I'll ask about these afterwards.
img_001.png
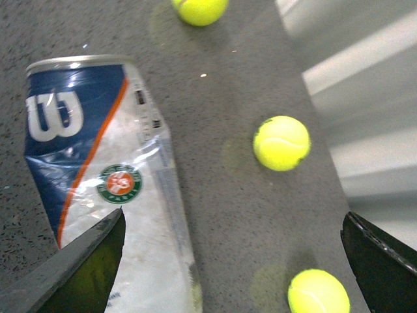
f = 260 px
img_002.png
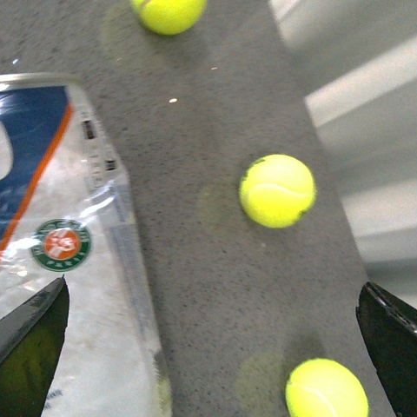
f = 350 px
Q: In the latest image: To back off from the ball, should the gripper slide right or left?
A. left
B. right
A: A
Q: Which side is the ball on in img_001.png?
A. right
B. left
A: A
